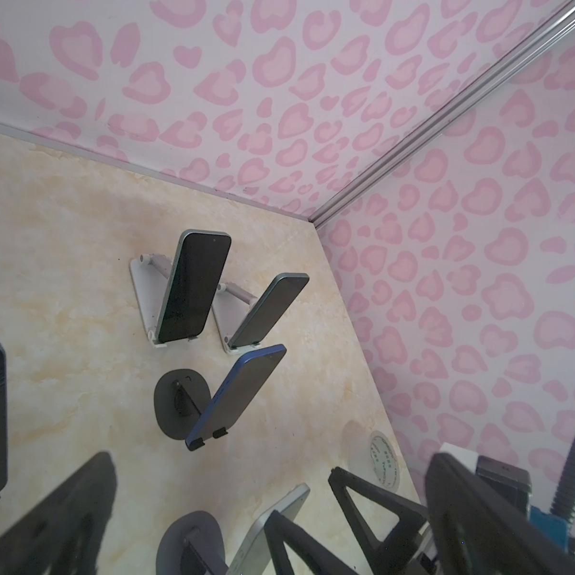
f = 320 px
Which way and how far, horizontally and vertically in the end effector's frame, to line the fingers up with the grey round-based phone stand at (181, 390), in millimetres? Left 116 mm, down 211 mm
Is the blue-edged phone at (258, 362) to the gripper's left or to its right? Left
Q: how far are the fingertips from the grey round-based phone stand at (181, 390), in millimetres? About 349 mm
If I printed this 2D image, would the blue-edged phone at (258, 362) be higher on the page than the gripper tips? Yes
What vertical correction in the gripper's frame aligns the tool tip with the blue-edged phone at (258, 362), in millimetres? Down 122 mm
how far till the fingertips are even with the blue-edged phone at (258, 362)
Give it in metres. About 0.194 m
